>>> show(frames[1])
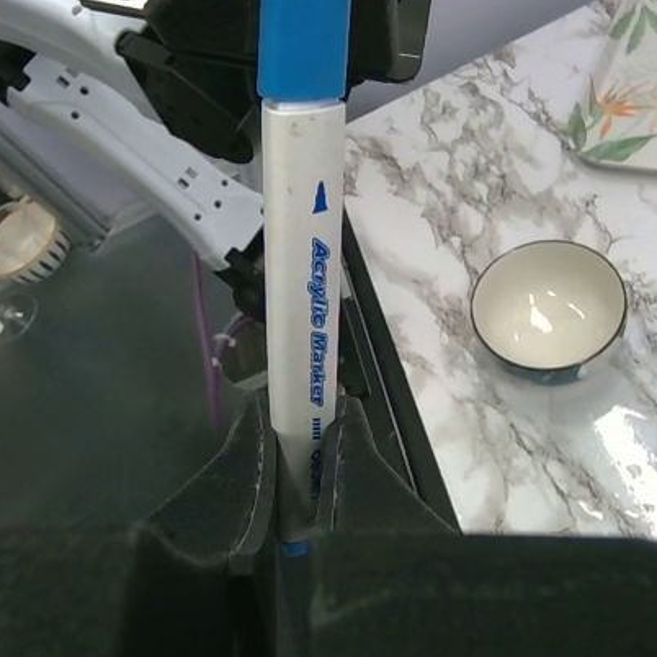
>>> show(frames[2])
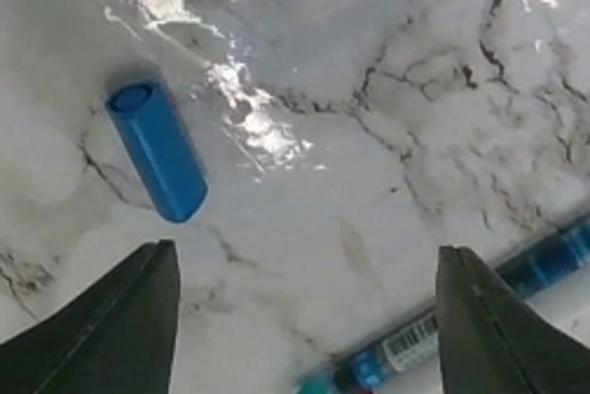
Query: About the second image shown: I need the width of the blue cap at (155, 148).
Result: 13 mm.
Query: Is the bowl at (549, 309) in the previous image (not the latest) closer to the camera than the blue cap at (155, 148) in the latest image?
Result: No.
